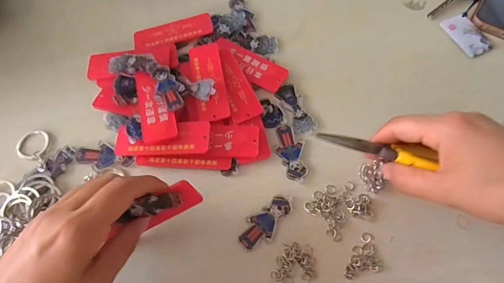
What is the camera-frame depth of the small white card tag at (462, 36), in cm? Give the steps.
Edges: (449, 18), (482, 54)
Actual size across the line of sight ≈ 4.9 cm
Size in pixels = √((482 - 449)² + (54 - 18)²) = 49 px
Focal length ≈ 330 px
Depth = focal length · actual size / size in pixels = 330 · 4.9 / 49 = 33.0 cm
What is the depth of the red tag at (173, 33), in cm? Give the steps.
Edges: (134, 44), (212, 23)
Actual size across the line of sight ≈ 8.5 cm
Size in pixels = √((212 - 134)² + (44 - 23)²) = 81 px
Depth = focal length · actual size / size in pixels = 330 · 8.5 / 81 = 34.6 cm
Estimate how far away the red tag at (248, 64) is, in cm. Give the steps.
Edges: (216, 42), (287, 78)
Actual size across the line of sight ≈ 7.9 cm
Size in pixels = √((287 - 216)² + (78 - 42)²) = 80 px
Depth = focal length · actual size / size in pixels = 330 · 7.9 / 80 = 32.6 cm
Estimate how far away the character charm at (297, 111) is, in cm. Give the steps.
Edges: (281, 86), (310, 134)
Actual size across the line of sight ≈ 5.2 cm
Size in pixels = √((310 - 281)² + (134 - 86)²) = 56 px
Depth = focal length · actual size / size in pixels = 330 · 5.2 / 56 = 30.6 cm
